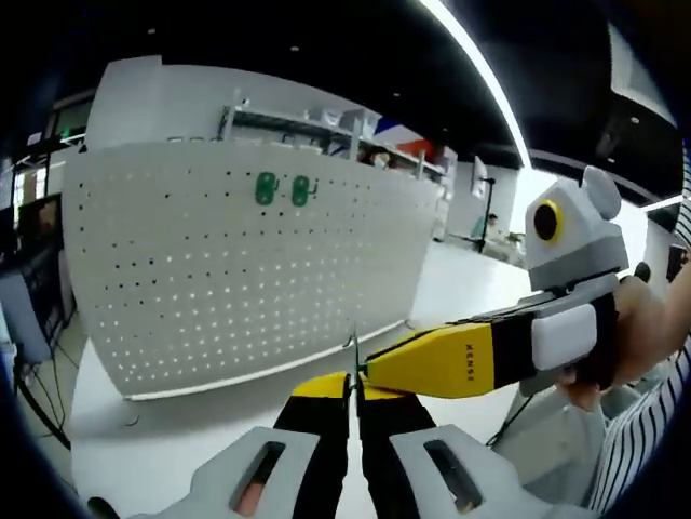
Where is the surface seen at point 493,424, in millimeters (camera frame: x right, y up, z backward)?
(263, -289, -278)

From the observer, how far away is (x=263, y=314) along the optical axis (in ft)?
1.090

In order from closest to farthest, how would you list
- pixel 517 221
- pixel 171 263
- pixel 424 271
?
pixel 171 263 → pixel 424 271 → pixel 517 221

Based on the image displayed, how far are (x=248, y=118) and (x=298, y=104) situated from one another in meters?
0.914

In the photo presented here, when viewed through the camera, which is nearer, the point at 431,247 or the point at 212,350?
the point at 212,350

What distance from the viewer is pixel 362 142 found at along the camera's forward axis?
8.794ft

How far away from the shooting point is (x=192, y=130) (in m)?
1.737

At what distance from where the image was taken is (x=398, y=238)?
481 millimetres

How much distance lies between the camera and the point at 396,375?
7.8cm

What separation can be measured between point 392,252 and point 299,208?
24.0 centimetres

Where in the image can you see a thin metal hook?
[355,354]

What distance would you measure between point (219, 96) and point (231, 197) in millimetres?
2693

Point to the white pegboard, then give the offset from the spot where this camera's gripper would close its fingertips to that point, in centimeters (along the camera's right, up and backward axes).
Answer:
(216,270), offset (-17.0, 4.3, -14.1)

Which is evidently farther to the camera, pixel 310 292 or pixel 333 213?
pixel 310 292

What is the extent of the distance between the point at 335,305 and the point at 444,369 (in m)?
0.361

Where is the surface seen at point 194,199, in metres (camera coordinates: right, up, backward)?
(-0.182, 0.077, -0.219)

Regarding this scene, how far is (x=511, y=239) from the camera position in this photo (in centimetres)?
306.0

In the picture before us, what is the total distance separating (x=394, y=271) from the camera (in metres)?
0.510

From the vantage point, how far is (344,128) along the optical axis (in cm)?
253.7
